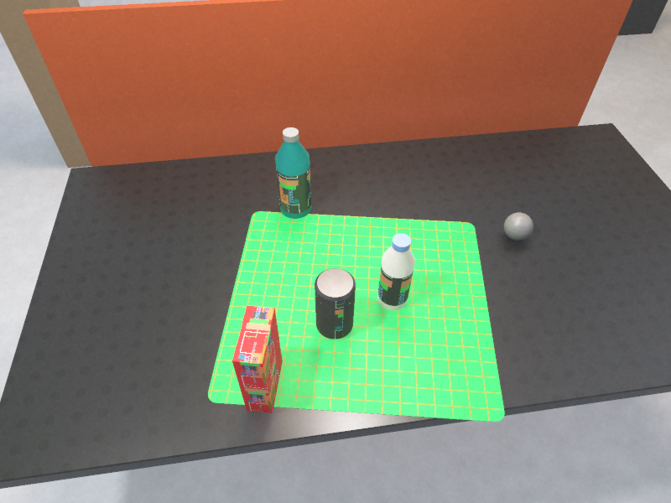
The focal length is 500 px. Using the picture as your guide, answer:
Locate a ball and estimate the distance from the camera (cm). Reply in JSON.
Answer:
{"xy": [518, 226], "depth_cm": 100.0}

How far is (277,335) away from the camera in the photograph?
30.41 inches

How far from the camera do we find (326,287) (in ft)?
2.627

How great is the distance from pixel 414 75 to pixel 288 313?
0.730m

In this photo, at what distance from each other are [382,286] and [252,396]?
29.2cm

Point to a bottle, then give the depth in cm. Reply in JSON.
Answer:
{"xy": [396, 273], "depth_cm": 84.0}

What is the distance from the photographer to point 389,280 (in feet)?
2.821

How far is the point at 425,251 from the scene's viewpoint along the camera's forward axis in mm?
1017

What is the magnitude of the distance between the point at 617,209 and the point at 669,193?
14.7 centimetres

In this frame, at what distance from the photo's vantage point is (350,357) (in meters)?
0.856

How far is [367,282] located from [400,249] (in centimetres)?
16.8

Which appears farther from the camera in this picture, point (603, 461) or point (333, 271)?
point (603, 461)

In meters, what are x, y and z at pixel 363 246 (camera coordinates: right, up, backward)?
(0.057, 0.009, -1.023)

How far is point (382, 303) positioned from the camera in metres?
0.917

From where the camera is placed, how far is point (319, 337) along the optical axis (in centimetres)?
88.2

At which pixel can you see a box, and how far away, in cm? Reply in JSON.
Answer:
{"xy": [258, 359], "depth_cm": 67.6}

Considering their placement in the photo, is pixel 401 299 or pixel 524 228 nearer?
pixel 401 299

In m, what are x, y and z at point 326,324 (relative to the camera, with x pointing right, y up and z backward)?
(-0.015, -0.121, -0.844)

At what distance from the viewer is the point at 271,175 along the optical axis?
1167mm

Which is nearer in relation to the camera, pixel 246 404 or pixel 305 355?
pixel 246 404
